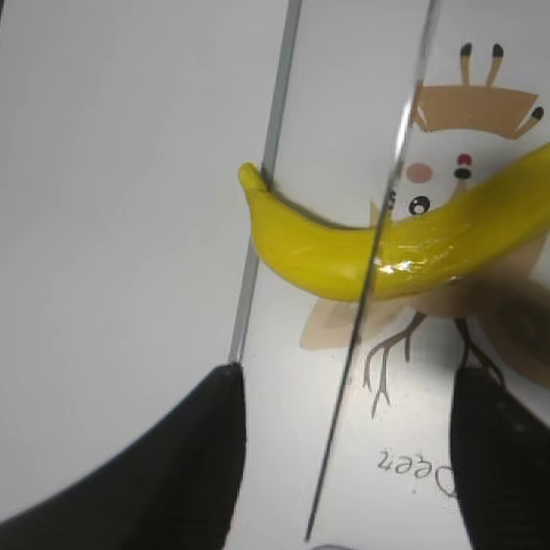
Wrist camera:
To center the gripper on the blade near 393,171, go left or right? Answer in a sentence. The blade near 393,171 is positioned to the gripper's right.
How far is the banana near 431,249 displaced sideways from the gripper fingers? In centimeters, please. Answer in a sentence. The lateral offset of the banana near 431,249 from the gripper fingertips is 3.9 centimetres to the right.
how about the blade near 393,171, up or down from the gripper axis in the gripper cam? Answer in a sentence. From the wrist cam's viewpoint, getting the tool on the blade near 393,171 means going up.
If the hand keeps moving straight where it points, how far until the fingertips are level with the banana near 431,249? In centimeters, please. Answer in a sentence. Along the gripper's pointing direction, the banana near 431,249 lies ahead of the fingertips by 13.2 centimetres.
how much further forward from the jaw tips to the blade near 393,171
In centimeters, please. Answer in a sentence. The blade near 393,171 lies ahead of the gripper tips, along the gripper axis, by 18.6 centimetres.
